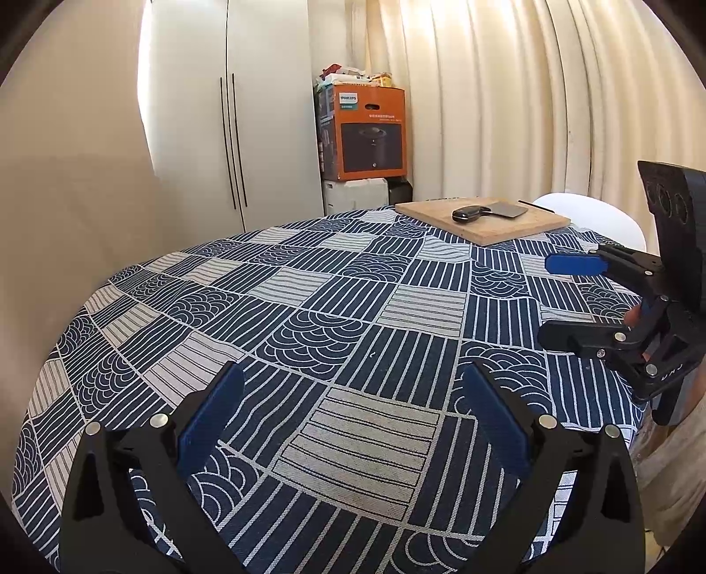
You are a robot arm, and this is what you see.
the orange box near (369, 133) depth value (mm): 1276
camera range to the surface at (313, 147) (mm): 1437
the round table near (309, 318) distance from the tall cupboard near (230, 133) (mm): 1425
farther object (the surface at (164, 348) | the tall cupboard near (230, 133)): tall cupboard near (230, 133)
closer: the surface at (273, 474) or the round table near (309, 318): surface at (273, 474)
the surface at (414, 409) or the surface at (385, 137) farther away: surface at (385, 137)
